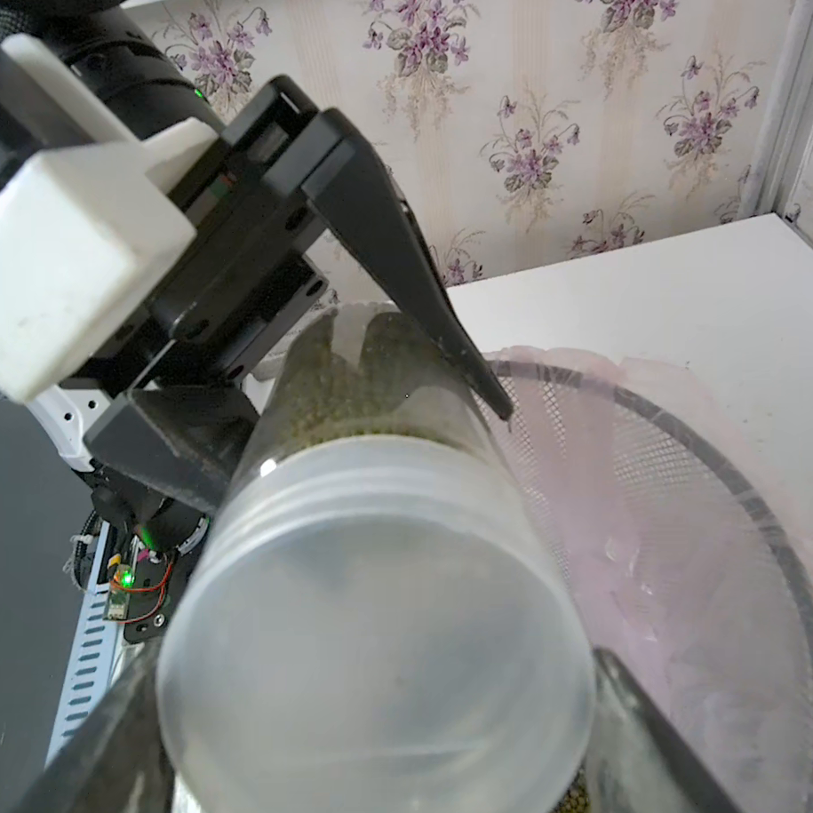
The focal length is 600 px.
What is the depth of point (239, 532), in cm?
8.5
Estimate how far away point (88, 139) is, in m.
0.098
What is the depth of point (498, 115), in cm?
69.9
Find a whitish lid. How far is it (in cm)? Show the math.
Pixel: (378, 644)
Opposite edges: (162, 650), (590, 661)
Apparent span = √((590 − 162)² + (661 − 650)²) = 428 px
Actual span ≈ 6.0 cm
Distance from the camera = focal length × actual span / apparent span = 600 × 6.0 / 428 = 8.4 cm
